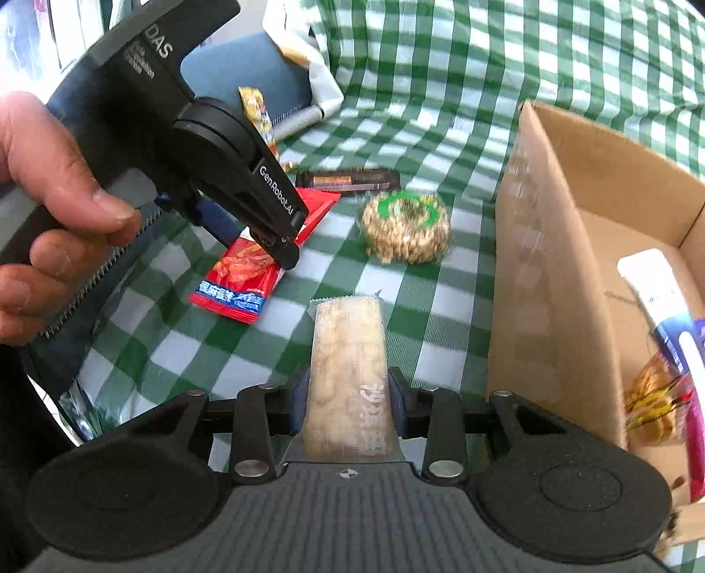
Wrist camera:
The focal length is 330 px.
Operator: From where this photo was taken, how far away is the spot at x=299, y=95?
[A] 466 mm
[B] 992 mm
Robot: A
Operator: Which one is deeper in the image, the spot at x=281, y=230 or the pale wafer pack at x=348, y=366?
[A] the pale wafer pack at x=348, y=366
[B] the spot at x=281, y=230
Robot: B
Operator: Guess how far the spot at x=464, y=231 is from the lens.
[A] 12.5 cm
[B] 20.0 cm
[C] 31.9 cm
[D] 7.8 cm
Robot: C
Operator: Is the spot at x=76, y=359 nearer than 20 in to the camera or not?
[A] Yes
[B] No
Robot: A
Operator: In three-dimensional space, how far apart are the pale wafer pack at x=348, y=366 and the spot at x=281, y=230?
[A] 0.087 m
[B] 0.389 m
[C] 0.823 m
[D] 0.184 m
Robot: A
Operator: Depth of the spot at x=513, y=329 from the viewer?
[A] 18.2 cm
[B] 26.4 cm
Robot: A
